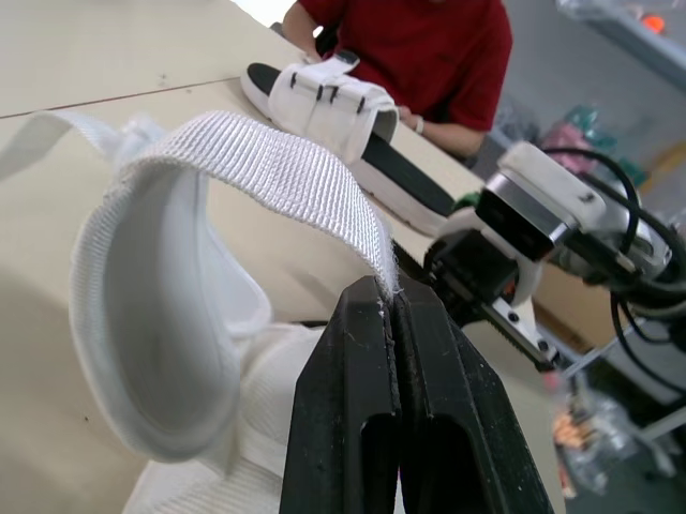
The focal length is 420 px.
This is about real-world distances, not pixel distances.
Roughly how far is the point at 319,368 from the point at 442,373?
0.061ft

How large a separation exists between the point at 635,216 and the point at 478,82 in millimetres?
879

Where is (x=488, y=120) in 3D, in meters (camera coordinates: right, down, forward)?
(0.369, -0.349, 1.065)

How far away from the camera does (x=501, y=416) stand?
61 millimetres

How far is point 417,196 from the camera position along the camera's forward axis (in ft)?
1.290

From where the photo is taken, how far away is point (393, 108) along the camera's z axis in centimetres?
41.0

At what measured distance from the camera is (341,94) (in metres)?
0.380

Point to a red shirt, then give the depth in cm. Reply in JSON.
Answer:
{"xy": [428, 42], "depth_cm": 97.0}

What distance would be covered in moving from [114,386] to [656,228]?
292 mm

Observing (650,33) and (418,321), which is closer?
(418,321)

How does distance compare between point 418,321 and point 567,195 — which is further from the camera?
point 567,195

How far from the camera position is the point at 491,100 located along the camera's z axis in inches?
40.76

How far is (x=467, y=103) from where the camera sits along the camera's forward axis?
1.038 metres

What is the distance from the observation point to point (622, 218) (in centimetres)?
24.6

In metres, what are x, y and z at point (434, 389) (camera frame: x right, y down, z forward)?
(0.013, 0.019, 0.060)

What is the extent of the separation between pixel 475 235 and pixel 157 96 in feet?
0.879

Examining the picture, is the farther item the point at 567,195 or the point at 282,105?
the point at 282,105

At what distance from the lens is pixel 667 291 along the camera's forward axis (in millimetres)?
264
